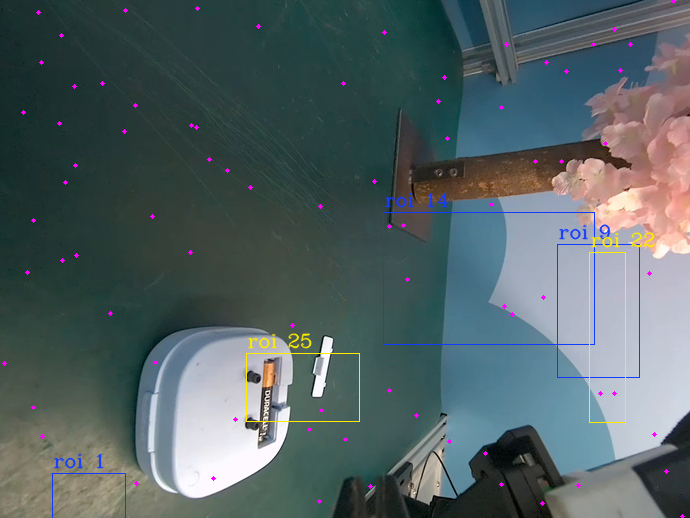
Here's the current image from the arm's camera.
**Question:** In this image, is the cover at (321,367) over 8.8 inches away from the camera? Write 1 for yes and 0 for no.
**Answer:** 1

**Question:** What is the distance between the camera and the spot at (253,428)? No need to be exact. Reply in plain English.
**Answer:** Its depth is about 8 inches.

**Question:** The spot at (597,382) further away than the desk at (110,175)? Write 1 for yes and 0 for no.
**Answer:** 1

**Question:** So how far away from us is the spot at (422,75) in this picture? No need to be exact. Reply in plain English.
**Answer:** I'd say 20 inches.

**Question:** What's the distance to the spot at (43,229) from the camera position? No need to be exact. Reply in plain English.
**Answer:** I'd estimate 7 inches.

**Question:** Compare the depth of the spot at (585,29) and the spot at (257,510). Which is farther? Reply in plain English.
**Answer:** the spot at (585,29)

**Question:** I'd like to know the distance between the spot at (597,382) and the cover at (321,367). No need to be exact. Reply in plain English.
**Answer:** ~21 inches

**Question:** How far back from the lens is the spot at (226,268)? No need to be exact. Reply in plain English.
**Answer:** Its depth is about 10 inches.

